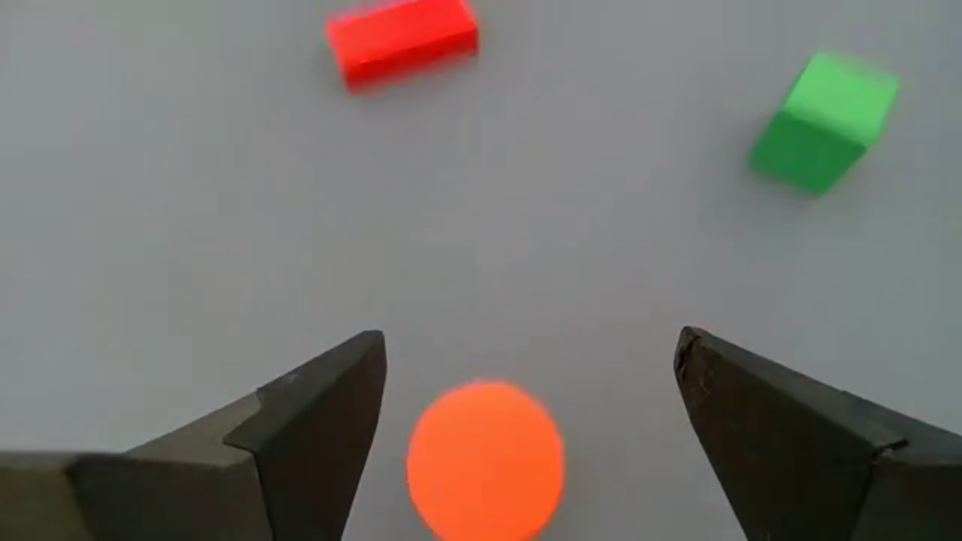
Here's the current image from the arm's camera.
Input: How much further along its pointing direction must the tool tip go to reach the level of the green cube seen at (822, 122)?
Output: For the fingertips to be even with the green cube seen at (822, 122), the arm must advance 2.7 inches.
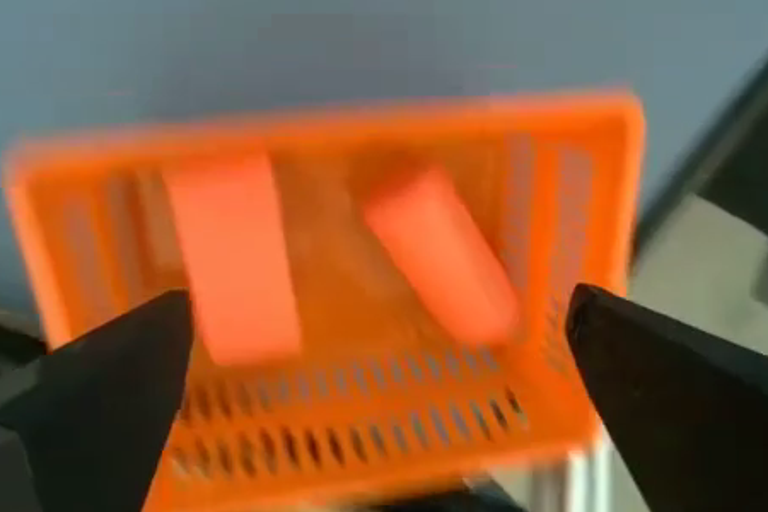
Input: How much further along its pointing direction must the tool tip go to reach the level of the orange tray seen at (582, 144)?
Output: For the fingertips to be even with the orange tray seen at (582, 144), the arm must advance 1.9 inches.
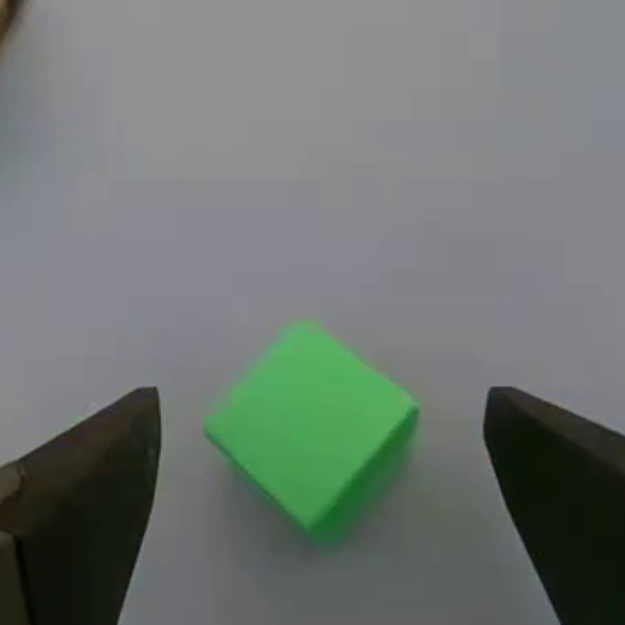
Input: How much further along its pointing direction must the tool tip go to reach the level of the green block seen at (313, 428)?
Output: For the fingertips to be even with the green block seen at (313, 428), the arm must advance 0.4 inches.
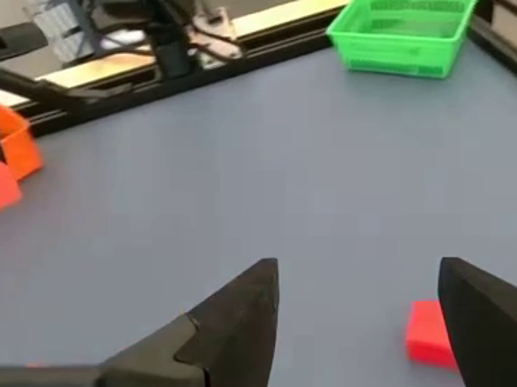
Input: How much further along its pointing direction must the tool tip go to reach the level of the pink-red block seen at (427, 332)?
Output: For the fingertips to be even with the pink-red block seen at (427, 332), the arm must advance 5.1 inches.
